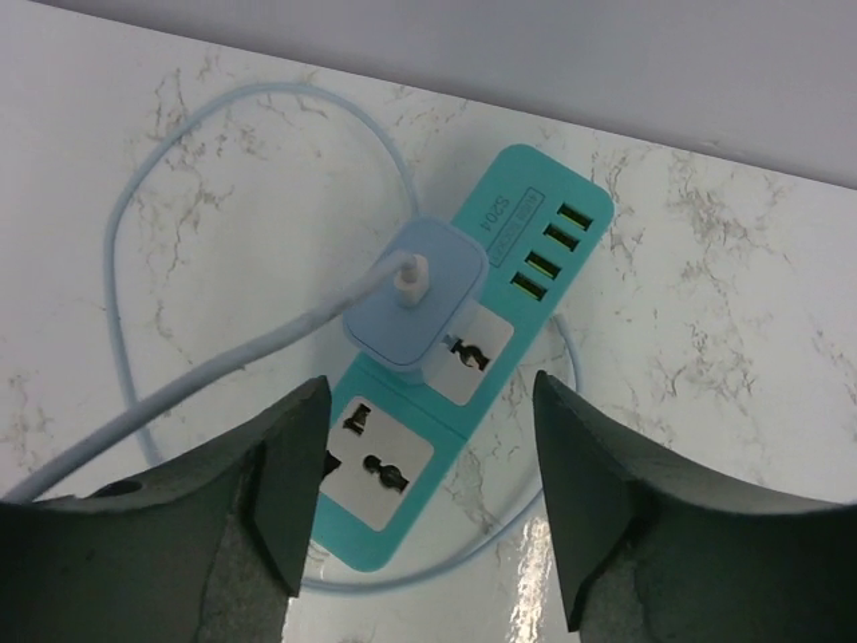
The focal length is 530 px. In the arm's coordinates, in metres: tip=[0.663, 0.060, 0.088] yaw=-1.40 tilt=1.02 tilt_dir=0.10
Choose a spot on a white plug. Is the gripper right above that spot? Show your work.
White plug: pixel (411, 280)
Going straight down, the gripper lands at: (421, 390)
Gap right in the image ≈ -0.007 m
Gap up in the image ≈ 0.026 m
Image right, in the arm's axes = (cos(yaw), sin(yaw)) = (cos(-1.40), sin(-1.40)) = (0.170, -0.985)
Image up, in the arm's axes = (-sin(yaw), cos(yaw)) = (0.985, 0.170)
Move = gap right × image right + gap up × image up = -0.007 × (0.170, -0.985) + 0.026 × (0.985, 0.170) = (0.024, 0.011) m
Goal = tip + move = (0.663, 0.060) + (0.024, 0.011) = (0.687, 0.071) m
Length of the move = √(0.024² + 0.011²) = 0.026 m
Lined up (within 0.02 m)? 0.026 ≥ 0.02, so no
